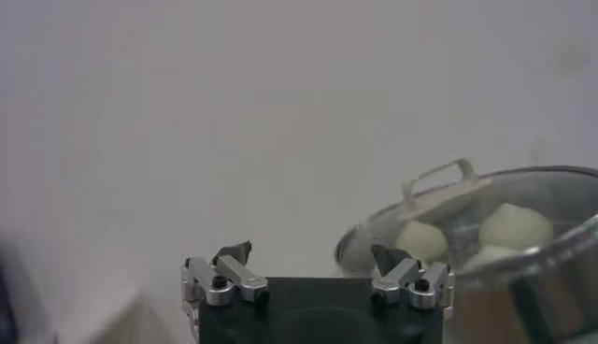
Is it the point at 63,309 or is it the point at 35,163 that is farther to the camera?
the point at 35,163

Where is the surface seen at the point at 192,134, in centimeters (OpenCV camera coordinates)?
(-24.9, -9.0, 70.4)

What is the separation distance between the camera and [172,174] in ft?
2.331

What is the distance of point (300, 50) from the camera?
693 millimetres

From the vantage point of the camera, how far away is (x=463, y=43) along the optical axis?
690mm

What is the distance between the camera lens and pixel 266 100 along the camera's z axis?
0.699 metres

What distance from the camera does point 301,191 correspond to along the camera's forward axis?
712mm

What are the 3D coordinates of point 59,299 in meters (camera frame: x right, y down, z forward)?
(-0.462, 0.241, 0.581)

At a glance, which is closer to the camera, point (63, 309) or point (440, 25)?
point (63, 309)

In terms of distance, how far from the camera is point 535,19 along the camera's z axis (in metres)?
0.681

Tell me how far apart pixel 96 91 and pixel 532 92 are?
3.277ft

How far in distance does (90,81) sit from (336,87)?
56.7cm

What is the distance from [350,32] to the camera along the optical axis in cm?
69.3

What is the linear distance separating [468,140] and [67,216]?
0.954 meters

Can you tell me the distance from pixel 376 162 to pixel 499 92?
32.4cm

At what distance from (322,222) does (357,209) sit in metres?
0.086

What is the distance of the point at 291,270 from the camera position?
0.725m

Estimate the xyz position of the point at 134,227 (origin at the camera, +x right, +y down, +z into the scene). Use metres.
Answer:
(-0.390, 0.127, 0.715)

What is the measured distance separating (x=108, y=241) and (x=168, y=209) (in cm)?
16.3

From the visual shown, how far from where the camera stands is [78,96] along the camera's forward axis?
0.701m

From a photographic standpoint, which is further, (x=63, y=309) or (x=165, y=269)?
(x=165, y=269)
